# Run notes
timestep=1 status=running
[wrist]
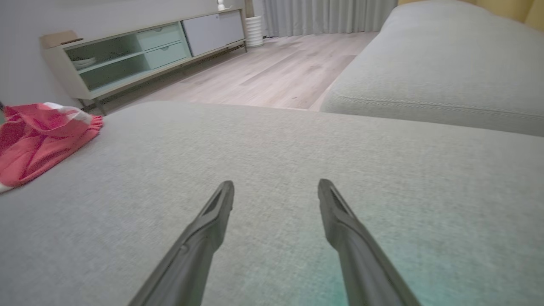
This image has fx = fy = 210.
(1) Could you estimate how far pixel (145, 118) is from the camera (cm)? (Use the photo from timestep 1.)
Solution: about 36.0 cm
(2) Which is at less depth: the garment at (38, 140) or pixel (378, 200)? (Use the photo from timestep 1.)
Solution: pixel (378, 200)
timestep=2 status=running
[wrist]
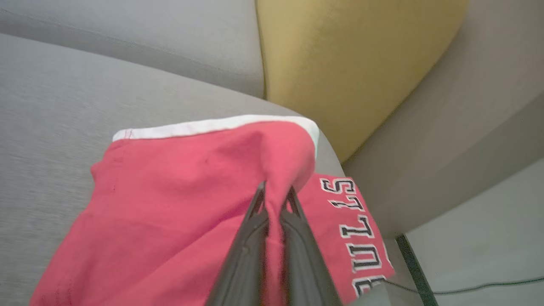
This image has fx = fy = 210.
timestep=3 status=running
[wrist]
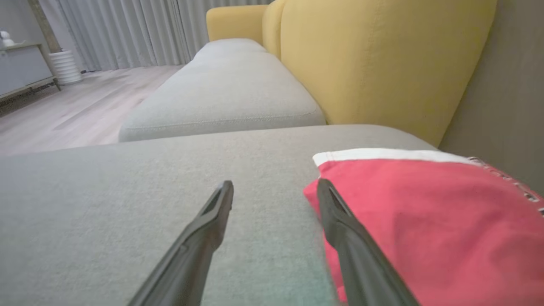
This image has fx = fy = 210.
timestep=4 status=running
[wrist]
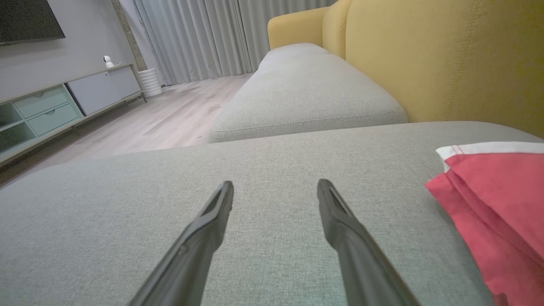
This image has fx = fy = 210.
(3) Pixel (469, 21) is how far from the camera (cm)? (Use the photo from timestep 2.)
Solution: about 42.6 cm
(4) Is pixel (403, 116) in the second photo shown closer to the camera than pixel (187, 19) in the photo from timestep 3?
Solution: yes
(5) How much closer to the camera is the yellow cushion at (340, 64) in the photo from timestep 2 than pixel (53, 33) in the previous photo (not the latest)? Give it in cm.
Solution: 191.4 cm
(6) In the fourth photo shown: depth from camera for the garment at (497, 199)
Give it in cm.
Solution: about 13.3 cm
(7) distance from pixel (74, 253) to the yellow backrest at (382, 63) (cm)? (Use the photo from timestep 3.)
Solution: about 57.8 cm
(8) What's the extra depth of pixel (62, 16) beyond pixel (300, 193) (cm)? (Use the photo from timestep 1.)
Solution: about 127.6 cm
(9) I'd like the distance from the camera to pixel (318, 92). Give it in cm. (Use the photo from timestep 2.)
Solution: about 47.8 cm
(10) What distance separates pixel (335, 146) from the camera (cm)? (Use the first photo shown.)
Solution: about 20.5 cm
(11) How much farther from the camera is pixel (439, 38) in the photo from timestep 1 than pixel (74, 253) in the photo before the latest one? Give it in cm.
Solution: 37.3 cm
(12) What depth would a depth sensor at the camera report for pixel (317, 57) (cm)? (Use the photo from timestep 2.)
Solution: about 43.8 cm
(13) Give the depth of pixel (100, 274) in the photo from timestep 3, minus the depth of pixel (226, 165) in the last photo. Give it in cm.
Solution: -15.3 cm
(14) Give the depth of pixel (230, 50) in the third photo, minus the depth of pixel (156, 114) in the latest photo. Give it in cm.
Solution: -77.2 cm
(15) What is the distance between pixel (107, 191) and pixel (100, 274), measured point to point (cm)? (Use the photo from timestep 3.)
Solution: about 10.8 cm
